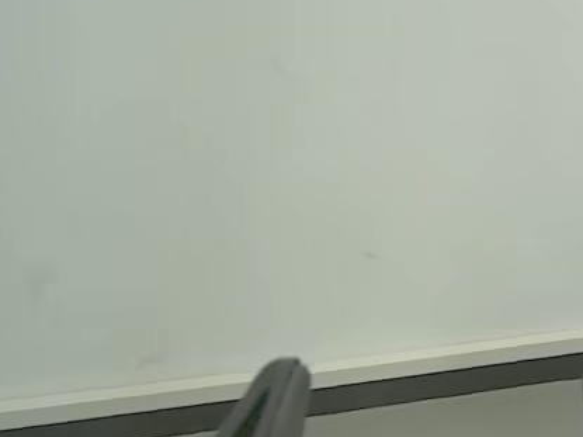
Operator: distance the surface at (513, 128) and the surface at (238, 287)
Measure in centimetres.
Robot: ~29.2 cm
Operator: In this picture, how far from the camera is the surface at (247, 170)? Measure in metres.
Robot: ~0.607 m
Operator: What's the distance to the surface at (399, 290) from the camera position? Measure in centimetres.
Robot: ~68.1 cm
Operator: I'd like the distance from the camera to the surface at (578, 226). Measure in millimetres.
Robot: ~668 mm
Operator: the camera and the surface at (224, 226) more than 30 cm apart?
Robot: Yes
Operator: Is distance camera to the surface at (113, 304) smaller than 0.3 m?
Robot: No
